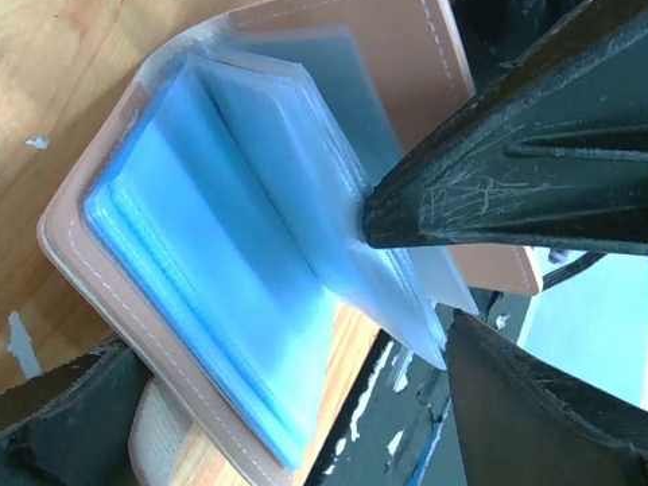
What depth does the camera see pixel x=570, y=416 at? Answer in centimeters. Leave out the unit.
8.3
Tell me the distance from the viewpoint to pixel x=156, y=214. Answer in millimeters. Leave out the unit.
115
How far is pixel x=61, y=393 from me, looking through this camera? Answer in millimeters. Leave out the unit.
88
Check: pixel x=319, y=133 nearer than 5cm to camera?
no
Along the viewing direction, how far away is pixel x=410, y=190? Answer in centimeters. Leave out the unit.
12.5
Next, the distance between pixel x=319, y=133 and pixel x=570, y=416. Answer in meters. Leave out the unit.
0.075
